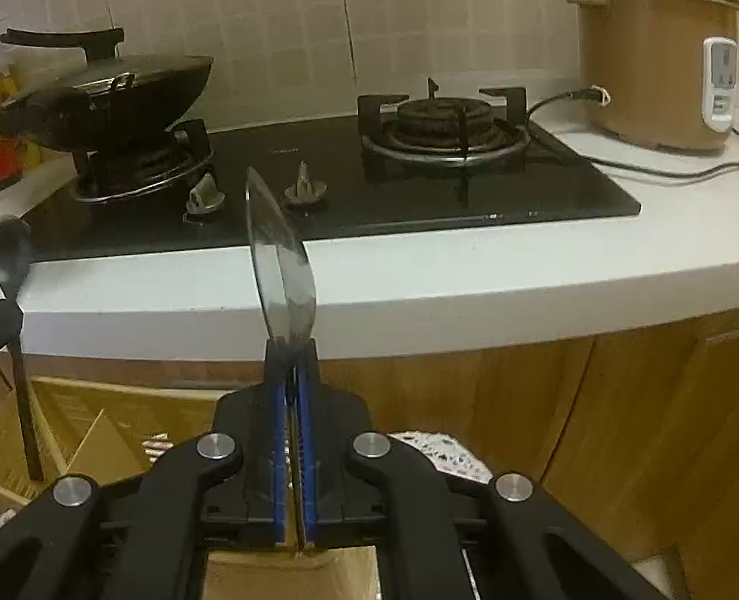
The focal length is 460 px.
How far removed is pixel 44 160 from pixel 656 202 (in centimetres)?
108.7

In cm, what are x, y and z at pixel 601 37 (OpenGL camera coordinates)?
(33.9, 34.1, -49.7)

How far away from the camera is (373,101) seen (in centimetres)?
53.3

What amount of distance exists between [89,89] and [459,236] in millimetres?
392

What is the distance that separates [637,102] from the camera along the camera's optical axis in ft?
1.63

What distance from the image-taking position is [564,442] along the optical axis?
17.18 inches

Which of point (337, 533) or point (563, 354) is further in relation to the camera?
point (563, 354)

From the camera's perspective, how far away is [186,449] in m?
0.08

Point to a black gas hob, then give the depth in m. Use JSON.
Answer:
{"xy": [330, 194], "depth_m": 0.438}

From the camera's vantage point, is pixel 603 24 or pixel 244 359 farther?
pixel 603 24

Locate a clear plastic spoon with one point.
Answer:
(281, 269)

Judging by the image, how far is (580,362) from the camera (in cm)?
36.6

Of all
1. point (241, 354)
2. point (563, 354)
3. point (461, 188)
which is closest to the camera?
point (241, 354)

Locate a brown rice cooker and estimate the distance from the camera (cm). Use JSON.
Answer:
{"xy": [656, 61], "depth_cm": 44.3}

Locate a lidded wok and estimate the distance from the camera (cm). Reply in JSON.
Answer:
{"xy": [114, 98], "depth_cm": 39.9}

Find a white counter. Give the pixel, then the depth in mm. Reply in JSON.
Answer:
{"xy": [441, 276], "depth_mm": 316}

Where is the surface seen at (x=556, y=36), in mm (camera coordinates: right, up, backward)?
(377, 475, -708)

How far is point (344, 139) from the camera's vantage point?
596 mm

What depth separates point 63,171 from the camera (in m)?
0.68

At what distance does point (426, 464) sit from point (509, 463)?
0.42 m

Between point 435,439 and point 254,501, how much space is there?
0.950ft

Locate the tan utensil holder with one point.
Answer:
(85, 432)

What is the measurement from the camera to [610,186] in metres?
0.41
